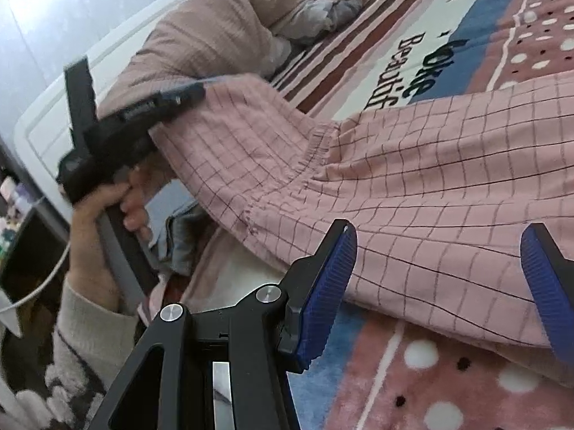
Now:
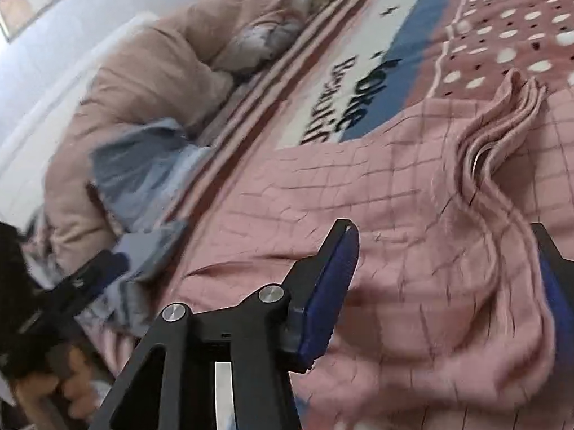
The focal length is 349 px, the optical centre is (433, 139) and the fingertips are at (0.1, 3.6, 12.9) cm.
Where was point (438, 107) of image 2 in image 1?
[505, 83]
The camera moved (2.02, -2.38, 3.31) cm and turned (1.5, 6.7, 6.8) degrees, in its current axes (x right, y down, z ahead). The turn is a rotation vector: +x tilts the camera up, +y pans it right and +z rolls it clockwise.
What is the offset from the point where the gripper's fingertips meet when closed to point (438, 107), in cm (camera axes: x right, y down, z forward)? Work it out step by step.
Same point in image 1: (505, 83)
Lens distortion: too large to triangulate
Depth by eye ≈ 20.2 cm
Right of the camera = (x - centre x) · depth / focal length = (438 - 433) · 20.2 / 349 = 0.3 cm
Down from the camera = (y - centre y) · depth / focal length = (107 - 139) · 20.2 / 349 = -1.9 cm
Offset = (right, down, depth) - fingertips = (0.3, -1.9, 20.2) - (0.1, 3.6, 12.9) = (0.2, -5.5, 7.3) cm
Between the fingers? no
